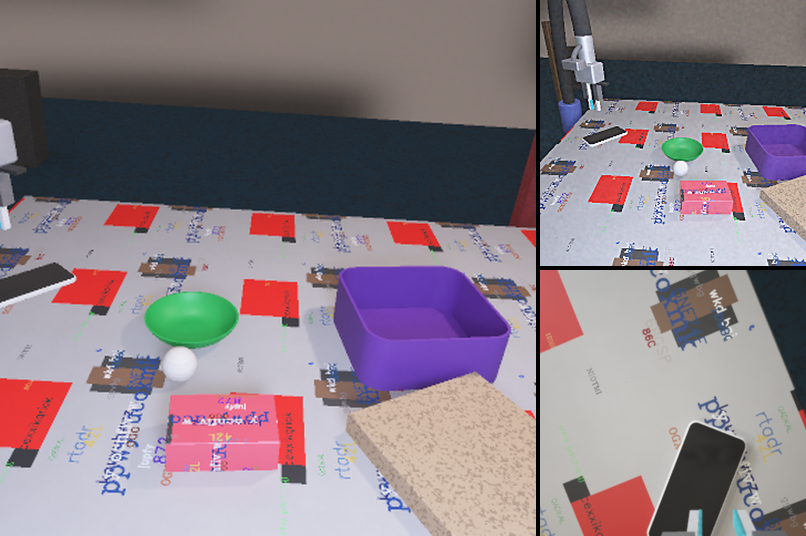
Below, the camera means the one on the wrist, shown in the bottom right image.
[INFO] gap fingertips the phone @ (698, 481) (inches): 4
